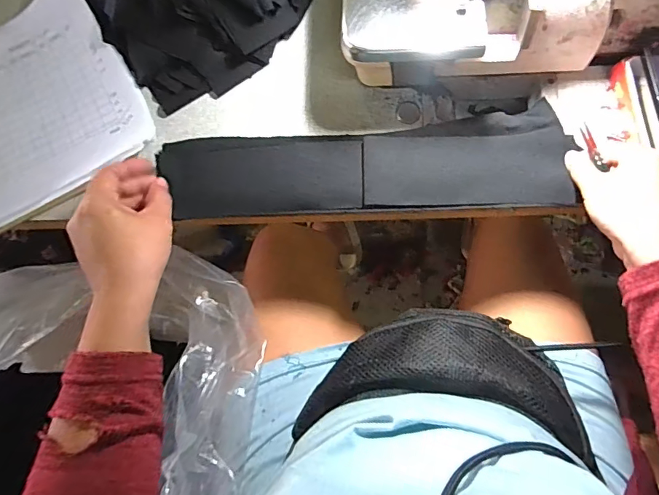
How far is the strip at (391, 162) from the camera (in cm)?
42.2
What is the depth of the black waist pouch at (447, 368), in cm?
39.6
